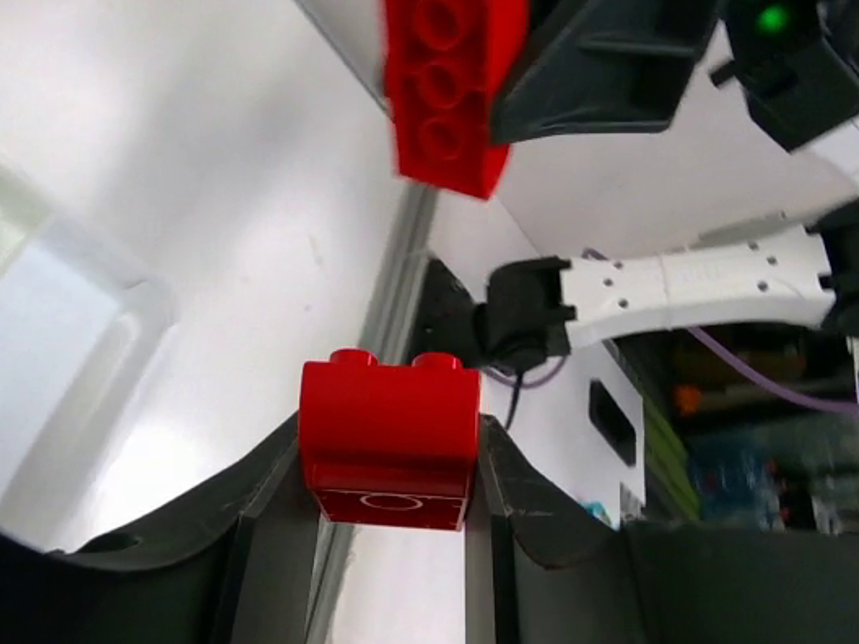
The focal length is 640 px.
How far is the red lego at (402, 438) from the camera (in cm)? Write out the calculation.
Actual size ≈ 3.3 cm
Edges: (300, 432), (476, 444)
Size in pixels = √((476 − 300)² + (444 − 432)²) = 176 px
Distance = focal length × actual size ÷ size in pixels = 640 × 3.3 ÷ 176 = 12.0 cm
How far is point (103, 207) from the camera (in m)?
0.38
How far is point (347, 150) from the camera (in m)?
0.60
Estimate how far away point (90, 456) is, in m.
0.34
